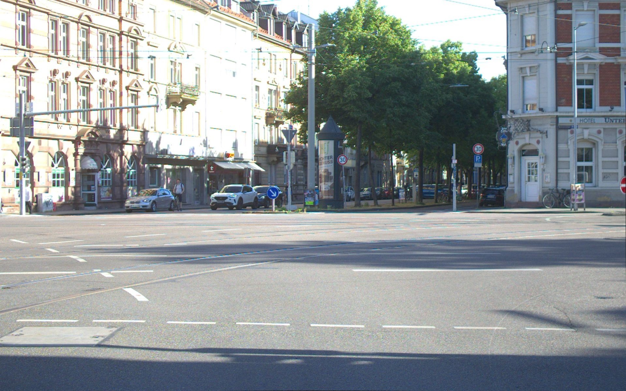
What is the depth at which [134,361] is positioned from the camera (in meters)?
8.71

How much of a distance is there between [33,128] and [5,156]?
2384 mm

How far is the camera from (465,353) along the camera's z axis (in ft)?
31.2

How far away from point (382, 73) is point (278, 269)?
173ft

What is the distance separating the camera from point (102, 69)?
229 feet

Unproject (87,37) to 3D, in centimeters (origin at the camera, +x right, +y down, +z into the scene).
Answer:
(-1362, -933, 6803)

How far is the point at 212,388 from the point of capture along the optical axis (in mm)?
7803

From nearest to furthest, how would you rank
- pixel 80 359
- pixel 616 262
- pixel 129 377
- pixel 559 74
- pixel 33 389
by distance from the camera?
pixel 33 389
pixel 129 377
pixel 80 359
pixel 616 262
pixel 559 74

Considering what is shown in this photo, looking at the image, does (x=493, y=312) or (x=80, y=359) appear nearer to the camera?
(x=80, y=359)

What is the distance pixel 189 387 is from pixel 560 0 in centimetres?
5264

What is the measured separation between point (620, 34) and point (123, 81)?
105ft

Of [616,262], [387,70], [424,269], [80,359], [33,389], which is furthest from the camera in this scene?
[387,70]

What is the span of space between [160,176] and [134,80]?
291 inches

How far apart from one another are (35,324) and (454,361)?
4.14 metres

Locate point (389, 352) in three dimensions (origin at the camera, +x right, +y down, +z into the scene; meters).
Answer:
(0.66, 1.34, 9.40)

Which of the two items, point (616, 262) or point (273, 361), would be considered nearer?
point (273, 361)

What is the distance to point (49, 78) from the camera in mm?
63359

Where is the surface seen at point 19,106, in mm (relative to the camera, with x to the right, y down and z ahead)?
(-15759, -4590, 60408)

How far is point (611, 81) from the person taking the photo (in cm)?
5751

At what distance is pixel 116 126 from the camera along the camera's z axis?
71574 millimetres

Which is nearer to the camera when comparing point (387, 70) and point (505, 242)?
point (505, 242)

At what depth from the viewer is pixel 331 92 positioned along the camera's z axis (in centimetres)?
6866

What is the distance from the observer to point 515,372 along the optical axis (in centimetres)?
863
